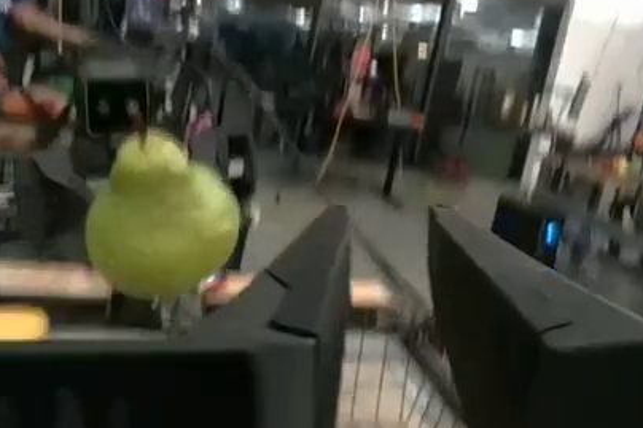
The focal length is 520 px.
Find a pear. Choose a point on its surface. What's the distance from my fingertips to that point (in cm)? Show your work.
Where the fingertips would meet: at (400, 231), depth ≈ 10.9 cm
Pear: at (164, 212), depth ≈ 25.1 cm
Forward = object depth - fingertip depth = 25.1 - 10.9 = 14.2 cm
Right of the fingertips ≈ -10.0 cm
Down from the fingertips ≈ 1.5 cm
Total distance = √(forward² + right² + down²) = √(14.2² + (-10.0)² + 1.5²) = 17.4 cm
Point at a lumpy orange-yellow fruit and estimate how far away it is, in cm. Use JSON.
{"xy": [5, 322], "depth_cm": 52.0}
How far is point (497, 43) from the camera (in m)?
4.67
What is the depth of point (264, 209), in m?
3.67
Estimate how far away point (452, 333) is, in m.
0.09
